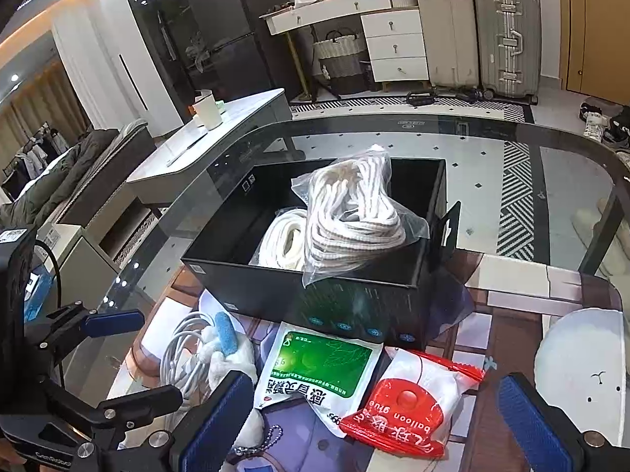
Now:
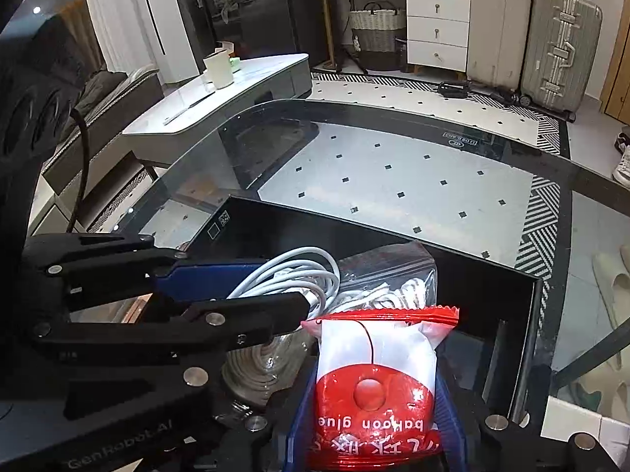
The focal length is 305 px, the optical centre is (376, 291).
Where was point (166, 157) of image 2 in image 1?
[170, 196]
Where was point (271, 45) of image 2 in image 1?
[247, 86]
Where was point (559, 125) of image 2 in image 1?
[523, 110]
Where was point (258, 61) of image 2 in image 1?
[240, 101]
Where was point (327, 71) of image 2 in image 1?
[303, 103]
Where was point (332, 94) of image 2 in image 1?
hidden
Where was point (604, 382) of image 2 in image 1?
hidden
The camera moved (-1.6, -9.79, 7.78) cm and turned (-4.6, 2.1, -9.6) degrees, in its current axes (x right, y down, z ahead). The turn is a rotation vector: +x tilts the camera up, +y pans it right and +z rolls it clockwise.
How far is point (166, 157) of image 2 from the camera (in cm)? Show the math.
Same point in image 1: (170, 196)
Lens distortion: too large to triangulate
Estimated depth ≈ 73.4 cm
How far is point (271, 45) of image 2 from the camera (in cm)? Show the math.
Same point in image 1: (247, 86)
Lens distortion: too large to triangulate
Estimated depth ≈ 148.7 cm
